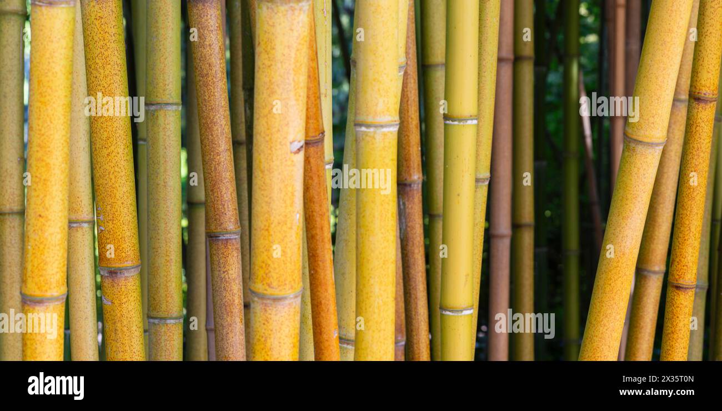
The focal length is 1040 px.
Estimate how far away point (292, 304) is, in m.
1.688
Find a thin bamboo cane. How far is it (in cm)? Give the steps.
Position in the image: (317, 218)
Opposite edges: (312, 16), (326, 360)
Size in the image = √((326 - 312)² + (360 - 16)²) = 344 px
Actual size ≈ 60.0 cm
Distance from the camera = focal length × actual size / size in the image = 1040 × 60.0 / 344 = 181.4 cm
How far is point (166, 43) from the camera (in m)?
1.901
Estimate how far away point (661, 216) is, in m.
2.200
